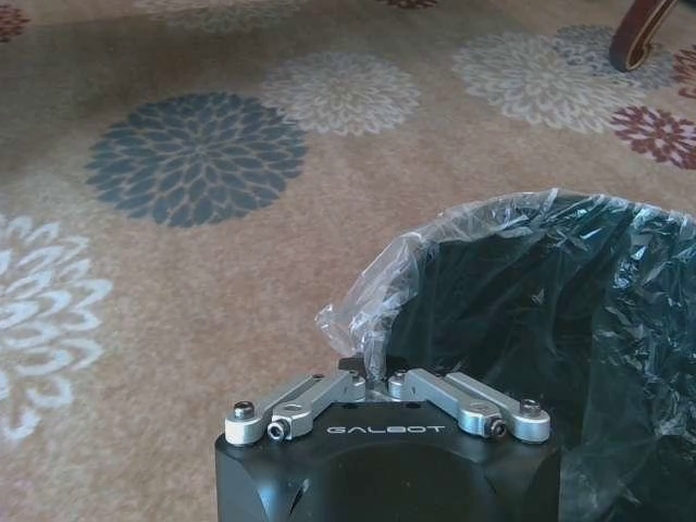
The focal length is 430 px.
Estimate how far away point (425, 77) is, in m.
0.968
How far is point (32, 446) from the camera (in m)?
0.450
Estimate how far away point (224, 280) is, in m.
0.597
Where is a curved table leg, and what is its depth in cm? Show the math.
Location: (644, 19)
Edge pixels: (622, 21), (652, 37)
Apparent size = sqrt((652 - 622)**2 + (37 - 21)**2) = 34 px
Real size ~ 8.0 cm
Distance from the camera = focal length * real size / apparent size = 430 * 8.0 / 34 = 101.2 cm
